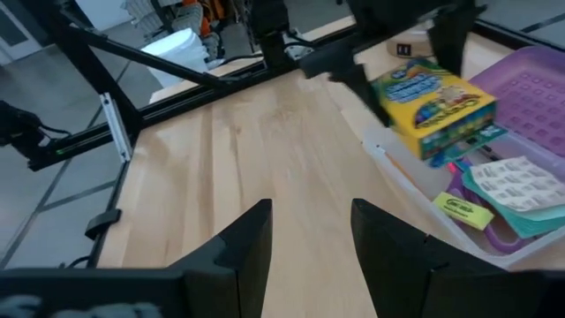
Getting the fingertips onto the teal-edged packet located at (532, 223) requires moving 0.197 m to the right, 0.076 m down and 0.107 m forward.
